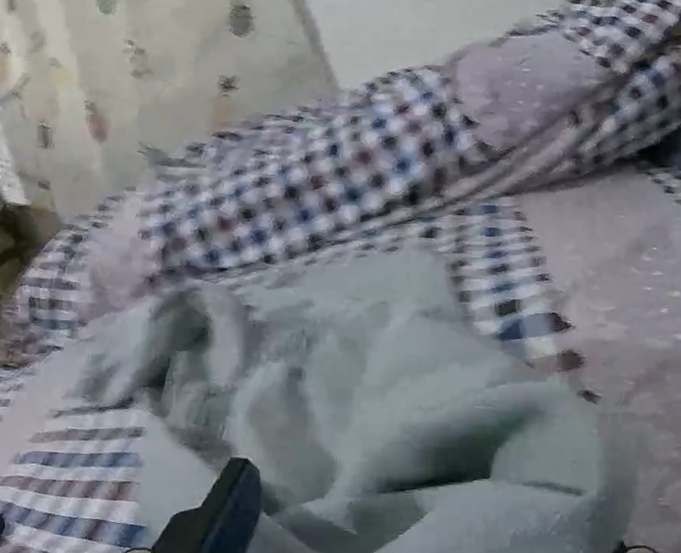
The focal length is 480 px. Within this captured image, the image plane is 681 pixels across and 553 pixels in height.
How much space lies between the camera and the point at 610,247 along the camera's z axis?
0.479m

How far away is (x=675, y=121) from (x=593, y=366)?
2.020 feet

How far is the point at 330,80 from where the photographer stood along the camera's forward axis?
120.0cm

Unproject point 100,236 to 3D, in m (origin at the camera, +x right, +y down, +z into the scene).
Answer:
(-0.526, -0.102, 0.958)

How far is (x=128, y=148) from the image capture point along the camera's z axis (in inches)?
54.59

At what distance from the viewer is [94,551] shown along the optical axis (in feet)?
0.986

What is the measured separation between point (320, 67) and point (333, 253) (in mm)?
675

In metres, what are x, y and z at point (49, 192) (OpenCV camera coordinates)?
(-1.070, -0.338, 1.506)

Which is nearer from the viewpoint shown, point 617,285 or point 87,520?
point 87,520

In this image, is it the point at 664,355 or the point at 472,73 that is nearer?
the point at 664,355

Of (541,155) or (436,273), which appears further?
(541,155)

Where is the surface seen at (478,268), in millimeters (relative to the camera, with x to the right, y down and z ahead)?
(161, -11, 547)

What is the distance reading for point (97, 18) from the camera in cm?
123.4

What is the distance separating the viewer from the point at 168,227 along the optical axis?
87.3 centimetres

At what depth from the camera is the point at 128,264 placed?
887 mm

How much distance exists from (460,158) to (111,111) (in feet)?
3.819

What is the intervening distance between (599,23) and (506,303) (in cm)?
58.8

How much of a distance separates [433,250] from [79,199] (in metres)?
1.368

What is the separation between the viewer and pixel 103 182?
4.754 feet

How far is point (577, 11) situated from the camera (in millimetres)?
720

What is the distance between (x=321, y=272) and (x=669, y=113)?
64.3 cm

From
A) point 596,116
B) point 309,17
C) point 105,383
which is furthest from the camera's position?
point 309,17

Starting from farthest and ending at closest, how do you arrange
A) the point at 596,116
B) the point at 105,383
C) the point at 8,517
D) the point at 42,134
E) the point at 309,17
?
the point at 42,134
the point at 309,17
the point at 596,116
the point at 105,383
the point at 8,517
